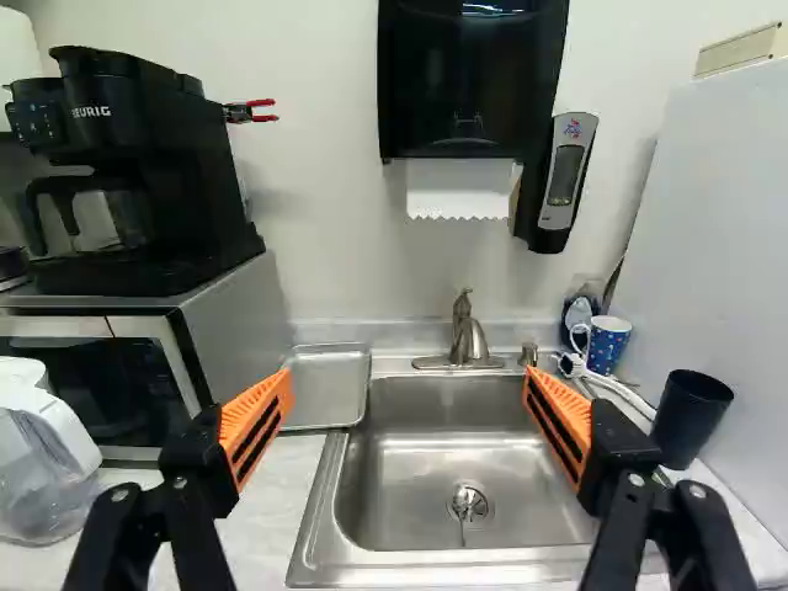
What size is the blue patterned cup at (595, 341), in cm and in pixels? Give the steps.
Actual size ~ 12.8 cm
Edge pixels: (586, 362), (608, 317)
Size in pixels = sqrt((608 - 586)**2 + (362 - 317)**2) = 50 px
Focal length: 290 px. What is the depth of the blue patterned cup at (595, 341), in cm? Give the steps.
Depth = focal length * actual size / size in pixels = 290 * 12.8 / 50 = 74.2 cm
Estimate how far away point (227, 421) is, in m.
0.129
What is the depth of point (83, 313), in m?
0.396
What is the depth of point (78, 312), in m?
0.396
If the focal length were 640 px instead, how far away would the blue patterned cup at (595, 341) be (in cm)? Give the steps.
Depth = focal length * actual size / size in pixels = 640 * 12.8 / 50 = 163.8 cm
